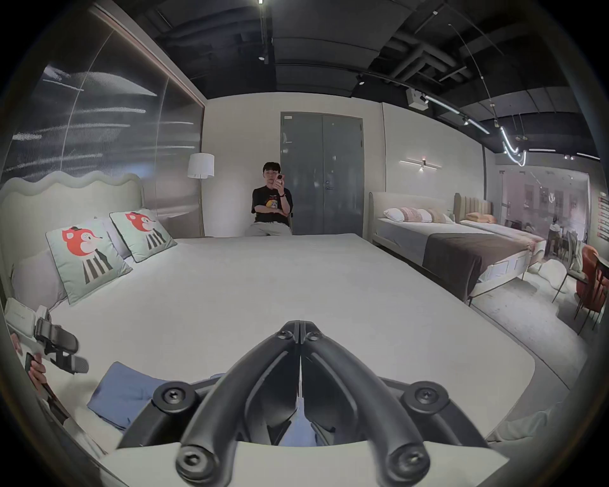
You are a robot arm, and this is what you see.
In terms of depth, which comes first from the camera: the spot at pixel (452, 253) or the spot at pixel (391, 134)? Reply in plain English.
The spot at pixel (452, 253).
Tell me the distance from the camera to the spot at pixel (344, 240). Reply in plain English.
The camera is 1.24 m from the spot at pixel (344, 240).
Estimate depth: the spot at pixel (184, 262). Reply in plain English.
Depth: 0.81 m.
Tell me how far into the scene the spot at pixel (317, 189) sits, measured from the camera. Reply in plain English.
Close to 2.90 m.
